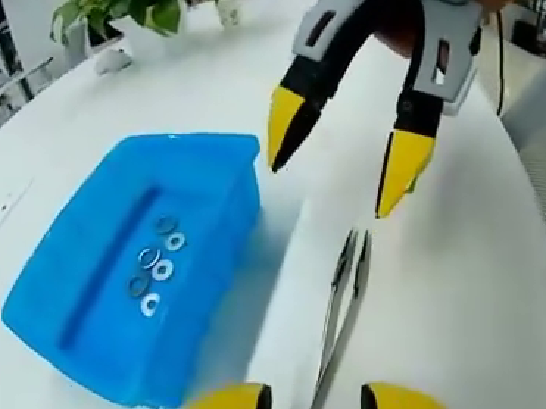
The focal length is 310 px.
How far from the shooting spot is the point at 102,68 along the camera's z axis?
0.643 meters

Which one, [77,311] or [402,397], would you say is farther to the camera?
[77,311]

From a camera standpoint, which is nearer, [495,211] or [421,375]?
[421,375]

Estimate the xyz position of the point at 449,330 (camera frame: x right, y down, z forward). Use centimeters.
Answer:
(9.5, 6.7, 13.8)

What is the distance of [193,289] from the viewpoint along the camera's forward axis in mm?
140

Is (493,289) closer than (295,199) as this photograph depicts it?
Yes

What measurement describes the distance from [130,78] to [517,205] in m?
0.642

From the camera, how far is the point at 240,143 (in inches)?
7.71

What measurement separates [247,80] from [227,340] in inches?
13.76

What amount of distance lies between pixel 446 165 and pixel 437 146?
1.14 inches

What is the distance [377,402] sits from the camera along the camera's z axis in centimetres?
8.2

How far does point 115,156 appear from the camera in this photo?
8.50 inches

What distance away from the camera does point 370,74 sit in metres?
0.385

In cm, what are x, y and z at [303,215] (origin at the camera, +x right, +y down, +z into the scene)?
(2.1, 0.7, 21.2)

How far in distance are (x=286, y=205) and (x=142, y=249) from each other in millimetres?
109

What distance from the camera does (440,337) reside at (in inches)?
5.36

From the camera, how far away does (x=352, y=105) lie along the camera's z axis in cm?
32.1
